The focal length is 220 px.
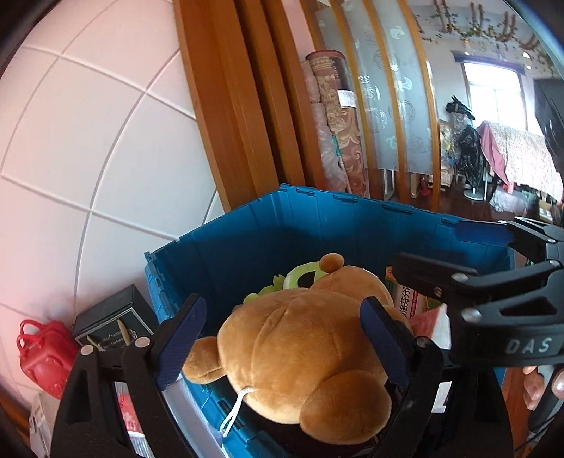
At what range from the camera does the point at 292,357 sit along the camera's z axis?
0.311 ft

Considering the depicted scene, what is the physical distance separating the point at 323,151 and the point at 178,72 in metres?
0.66

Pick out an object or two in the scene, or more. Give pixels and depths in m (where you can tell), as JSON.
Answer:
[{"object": "small red plastic bag", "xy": [42, 356]}, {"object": "brown plush bear", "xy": [296, 352], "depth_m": 0.096}, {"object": "open blue plastic crate", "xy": [317, 226], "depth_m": 0.499}]

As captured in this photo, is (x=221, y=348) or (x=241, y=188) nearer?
(x=221, y=348)

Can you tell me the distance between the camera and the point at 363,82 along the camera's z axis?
2.873 ft

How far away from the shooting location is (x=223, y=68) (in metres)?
0.52

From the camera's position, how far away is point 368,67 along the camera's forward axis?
811 mm

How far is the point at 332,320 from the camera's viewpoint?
0.353 ft

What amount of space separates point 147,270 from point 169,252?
0.08 metres

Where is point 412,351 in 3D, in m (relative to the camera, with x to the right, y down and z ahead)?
(0.053, 0.046, 0.066)

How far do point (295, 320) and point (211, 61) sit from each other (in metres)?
0.75

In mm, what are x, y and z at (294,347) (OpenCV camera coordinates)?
(6, 55, 98)

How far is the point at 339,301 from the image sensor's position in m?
0.12

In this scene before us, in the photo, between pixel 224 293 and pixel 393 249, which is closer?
pixel 393 249

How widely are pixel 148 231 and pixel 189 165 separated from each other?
25.0cm

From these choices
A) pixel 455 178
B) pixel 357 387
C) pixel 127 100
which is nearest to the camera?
pixel 357 387

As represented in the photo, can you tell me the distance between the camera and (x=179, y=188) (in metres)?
0.63

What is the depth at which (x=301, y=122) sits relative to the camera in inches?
25.78
